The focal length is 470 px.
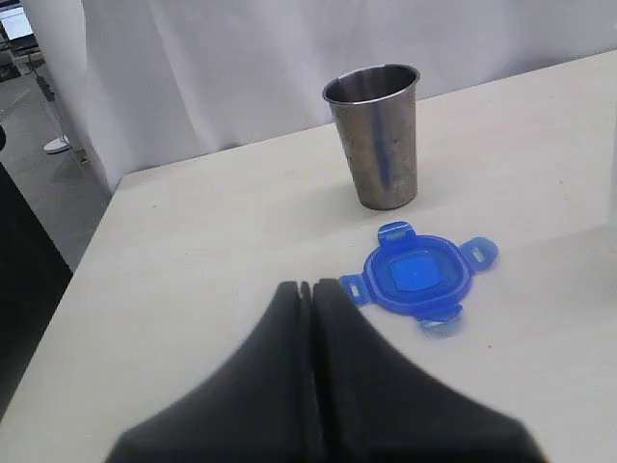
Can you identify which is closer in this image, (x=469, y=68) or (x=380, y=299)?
(x=380, y=299)

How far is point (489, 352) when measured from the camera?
310 millimetres

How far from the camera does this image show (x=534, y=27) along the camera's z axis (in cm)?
65.8

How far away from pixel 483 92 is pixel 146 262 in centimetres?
48.4

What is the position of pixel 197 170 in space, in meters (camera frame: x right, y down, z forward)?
(-0.151, -0.054, 0.656)

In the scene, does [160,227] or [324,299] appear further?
[160,227]

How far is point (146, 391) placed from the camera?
1.152 ft

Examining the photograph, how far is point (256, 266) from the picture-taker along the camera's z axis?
441 millimetres

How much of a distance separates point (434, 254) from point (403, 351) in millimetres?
100

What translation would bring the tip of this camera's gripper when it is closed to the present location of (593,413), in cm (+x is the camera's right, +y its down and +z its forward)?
(15.6, 8.0, 14.4)

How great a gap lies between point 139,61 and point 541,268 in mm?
533

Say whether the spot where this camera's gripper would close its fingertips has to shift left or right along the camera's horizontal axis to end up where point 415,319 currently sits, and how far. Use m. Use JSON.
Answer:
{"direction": "right", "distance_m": 0.077}

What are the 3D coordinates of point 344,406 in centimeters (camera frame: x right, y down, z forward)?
(0.5, 2.6, 6.2)

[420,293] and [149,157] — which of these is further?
[149,157]

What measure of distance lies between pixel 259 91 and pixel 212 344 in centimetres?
40.1

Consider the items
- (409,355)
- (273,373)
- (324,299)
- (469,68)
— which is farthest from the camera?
(469,68)

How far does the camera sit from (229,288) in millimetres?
424

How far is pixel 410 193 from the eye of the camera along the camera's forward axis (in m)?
0.467

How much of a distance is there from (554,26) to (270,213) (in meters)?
0.481

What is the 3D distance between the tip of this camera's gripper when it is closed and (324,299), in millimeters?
21

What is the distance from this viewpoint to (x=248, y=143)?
0.710 m

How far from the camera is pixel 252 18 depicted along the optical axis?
2.002 feet

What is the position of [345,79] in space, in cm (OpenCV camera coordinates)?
(3.8, -12.7, 46.4)

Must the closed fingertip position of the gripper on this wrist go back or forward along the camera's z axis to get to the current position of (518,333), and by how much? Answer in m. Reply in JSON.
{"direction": "forward", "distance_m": 0.198}

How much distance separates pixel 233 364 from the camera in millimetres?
78

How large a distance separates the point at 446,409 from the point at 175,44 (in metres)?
0.636

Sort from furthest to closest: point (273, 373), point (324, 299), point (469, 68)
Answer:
point (469, 68)
point (324, 299)
point (273, 373)
